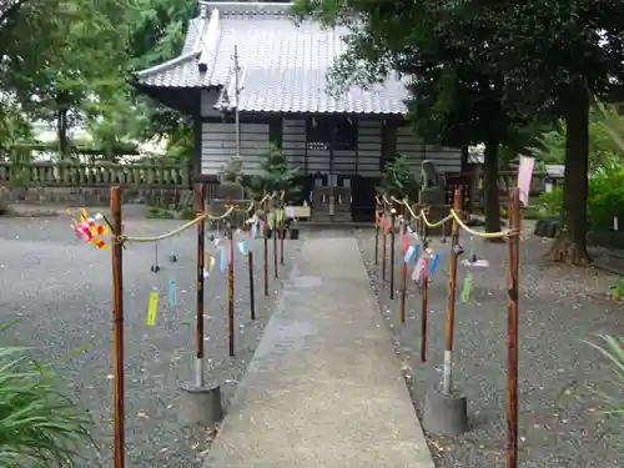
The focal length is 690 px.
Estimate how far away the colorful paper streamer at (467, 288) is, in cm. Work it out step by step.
Opposite edges: (469, 274), (463, 302)
True size ≈ 21.1 cm
Size in the image = √((469 - 463)² + (302 - 274)²) = 29 px
Depth = focal length × true size / size in the image = 690 × 21.1 / 29 = 502.0 cm
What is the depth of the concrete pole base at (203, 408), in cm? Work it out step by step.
Opposite edges: (178, 406), (222, 406)
True size ≈ 26.0 cm
Size in the image = 222 - 178 = 44 px
Depth = focal length × true size / size in the image = 690 × 26.0 / 44 = 407.7 cm
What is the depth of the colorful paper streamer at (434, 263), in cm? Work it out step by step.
Opposite edges: (436, 253), (430, 274)
True size ≈ 16.7 cm
Size in the image = √((436 - 430)² + (274 - 253)²) = 22 px
Depth = focal length × true size / size in the image = 690 × 16.7 / 22 = 523.8 cm
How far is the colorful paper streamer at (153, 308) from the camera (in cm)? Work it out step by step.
Opposite edges: (154, 292), (150, 325)
True size ≈ 20.2 cm
Size in the image = √((154 - 150)² + (325 - 292)²) = 33 px
Depth = focal length × true size / size in the image = 690 × 20.2 / 33 = 422.4 cm
